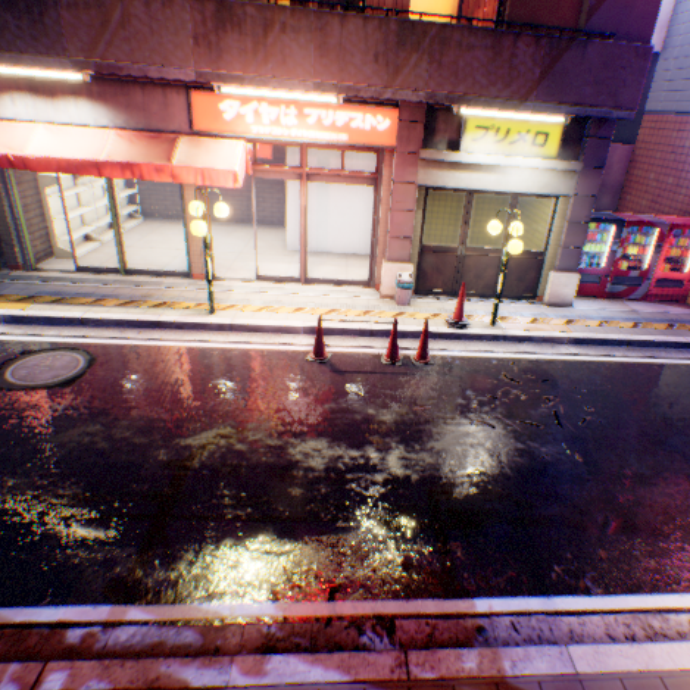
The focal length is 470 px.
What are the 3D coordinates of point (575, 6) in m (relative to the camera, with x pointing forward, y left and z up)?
(8.58, -4.53, 6.62)

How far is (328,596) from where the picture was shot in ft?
15.0

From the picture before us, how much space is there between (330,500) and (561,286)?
8049 millimetres

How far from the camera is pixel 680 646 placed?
3.91 metres

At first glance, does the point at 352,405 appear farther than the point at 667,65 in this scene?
No

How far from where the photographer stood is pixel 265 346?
9070 mm

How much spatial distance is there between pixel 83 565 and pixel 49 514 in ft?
3.00

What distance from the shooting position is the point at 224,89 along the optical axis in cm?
868

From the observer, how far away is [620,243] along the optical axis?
10852 mm

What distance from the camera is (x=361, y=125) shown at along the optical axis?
9.38 m

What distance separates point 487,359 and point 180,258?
28.1 feet

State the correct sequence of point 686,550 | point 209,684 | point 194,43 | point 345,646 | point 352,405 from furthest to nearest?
1. point 194,43
2. point 352,405
3. point 686,550
4. point 345,646
5. point 209,684

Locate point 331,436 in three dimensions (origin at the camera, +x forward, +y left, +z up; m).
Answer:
(6.73, 0.15, -1.27)

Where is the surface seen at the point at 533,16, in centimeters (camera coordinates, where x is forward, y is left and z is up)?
(869, -370, 643)

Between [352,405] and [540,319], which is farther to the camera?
[540,319]

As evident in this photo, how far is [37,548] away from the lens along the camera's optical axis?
507 cm

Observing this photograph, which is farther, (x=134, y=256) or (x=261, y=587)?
(x=134, y=256)

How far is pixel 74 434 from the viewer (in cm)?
665

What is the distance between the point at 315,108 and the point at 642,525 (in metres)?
8.88

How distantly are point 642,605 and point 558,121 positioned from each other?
27.2 feet

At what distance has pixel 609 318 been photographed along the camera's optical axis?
10.5 meters

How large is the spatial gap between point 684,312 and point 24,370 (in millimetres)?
14001

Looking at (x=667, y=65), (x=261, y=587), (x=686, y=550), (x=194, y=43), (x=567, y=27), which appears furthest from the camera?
(x=667, y=65)
